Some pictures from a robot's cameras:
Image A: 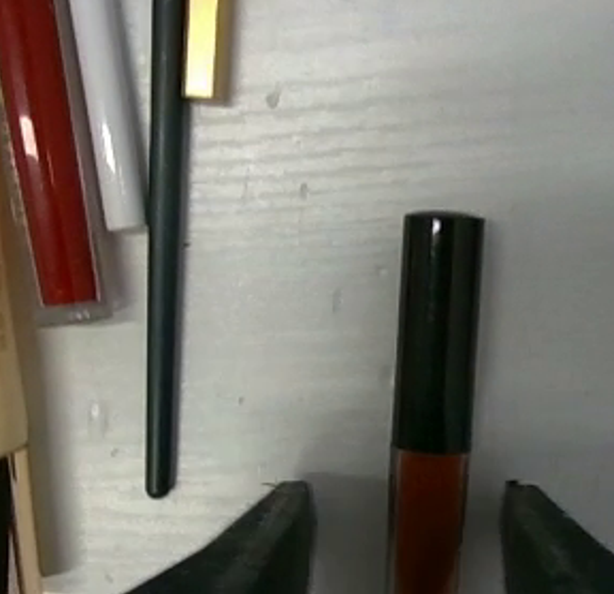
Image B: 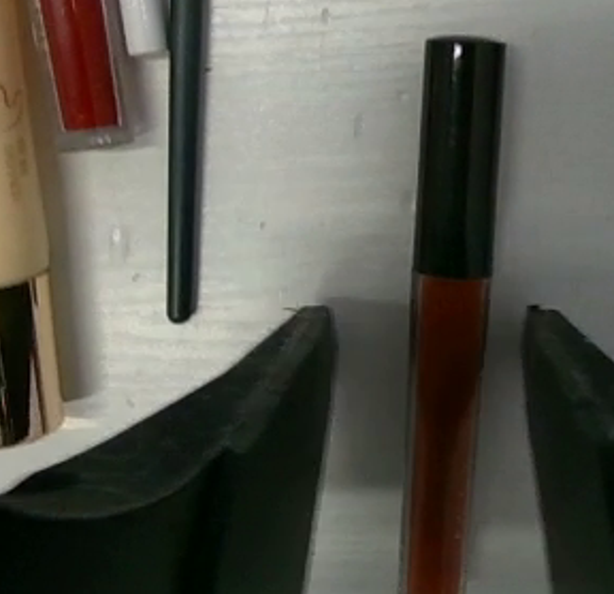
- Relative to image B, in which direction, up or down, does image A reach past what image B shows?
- Up
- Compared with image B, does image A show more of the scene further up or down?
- Up
